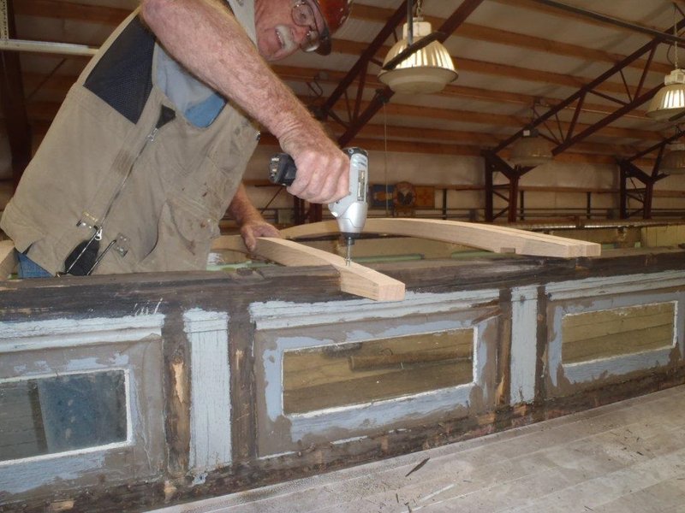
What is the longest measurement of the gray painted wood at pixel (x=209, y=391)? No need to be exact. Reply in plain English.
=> It measures roughly 274 mm.
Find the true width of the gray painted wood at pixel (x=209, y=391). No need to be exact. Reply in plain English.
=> Approximately 61 mm.
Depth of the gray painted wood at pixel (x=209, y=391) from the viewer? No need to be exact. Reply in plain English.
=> Looks like 927 mm.
